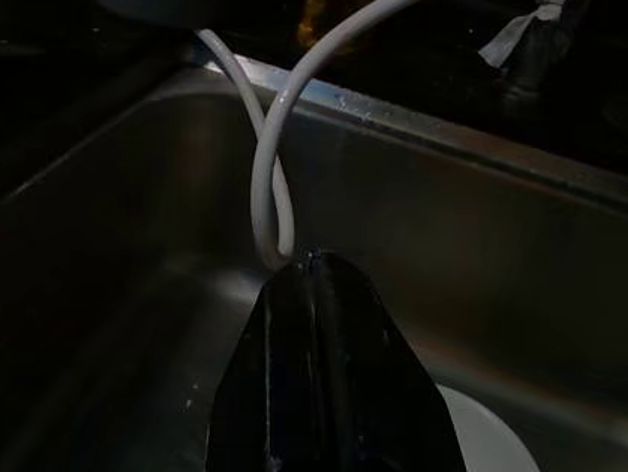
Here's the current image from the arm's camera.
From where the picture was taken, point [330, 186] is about 470 mm away.
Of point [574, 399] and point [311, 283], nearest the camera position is point [311, 283].
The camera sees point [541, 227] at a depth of 445 mm.
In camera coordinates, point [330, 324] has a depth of 82 mm.
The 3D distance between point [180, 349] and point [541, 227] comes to 284 mm.
